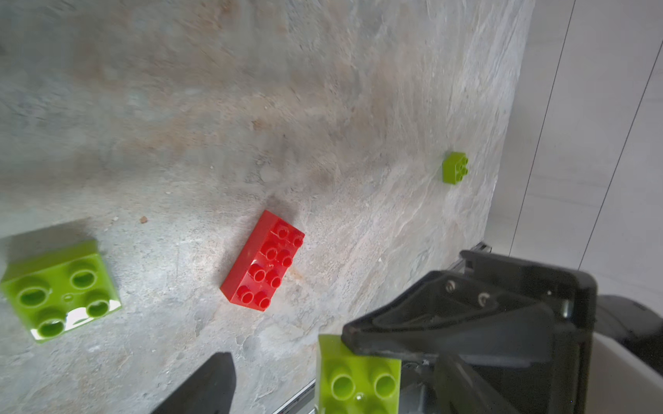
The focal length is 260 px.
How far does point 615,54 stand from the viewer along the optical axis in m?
0.418

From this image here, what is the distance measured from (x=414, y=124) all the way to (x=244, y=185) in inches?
8.01

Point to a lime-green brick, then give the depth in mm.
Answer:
(357, 388), 100 mm

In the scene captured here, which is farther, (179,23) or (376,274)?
(376,274)

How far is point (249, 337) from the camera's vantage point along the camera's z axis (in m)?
0.214

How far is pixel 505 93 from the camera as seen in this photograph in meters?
0.460

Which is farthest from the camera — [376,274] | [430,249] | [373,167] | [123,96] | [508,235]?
[508,235]

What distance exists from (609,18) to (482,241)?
426 millimetres

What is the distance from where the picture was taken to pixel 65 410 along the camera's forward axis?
0.142 metres

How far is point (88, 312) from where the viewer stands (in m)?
0.120

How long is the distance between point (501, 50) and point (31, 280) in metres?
0.541

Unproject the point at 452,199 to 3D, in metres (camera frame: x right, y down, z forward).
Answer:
(0.197, -0.011, 0.419)

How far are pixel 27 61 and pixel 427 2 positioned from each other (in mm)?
291

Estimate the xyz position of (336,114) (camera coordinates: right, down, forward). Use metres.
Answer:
(0.004, -0.070, 0.216)

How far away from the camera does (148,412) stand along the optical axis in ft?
0.565

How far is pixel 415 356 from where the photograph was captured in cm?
10.1

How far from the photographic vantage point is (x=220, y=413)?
0.261 ft

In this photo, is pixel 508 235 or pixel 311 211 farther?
pixel 508 235
